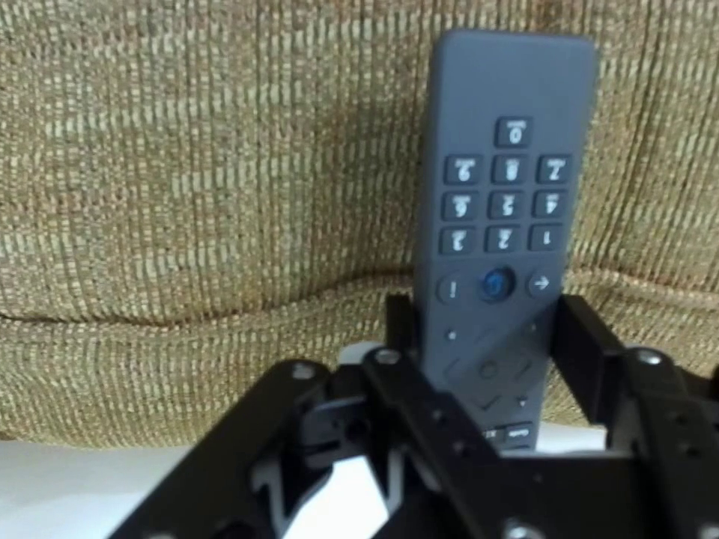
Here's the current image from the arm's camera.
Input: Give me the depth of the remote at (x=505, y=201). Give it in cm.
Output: 14.4 cm
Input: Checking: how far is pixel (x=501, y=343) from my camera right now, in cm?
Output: 15.8 cm
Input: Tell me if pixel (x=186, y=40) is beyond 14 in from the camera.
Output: No
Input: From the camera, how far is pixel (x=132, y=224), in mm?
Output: 176 mm
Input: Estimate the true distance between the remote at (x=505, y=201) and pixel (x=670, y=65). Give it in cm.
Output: 8.3 cm
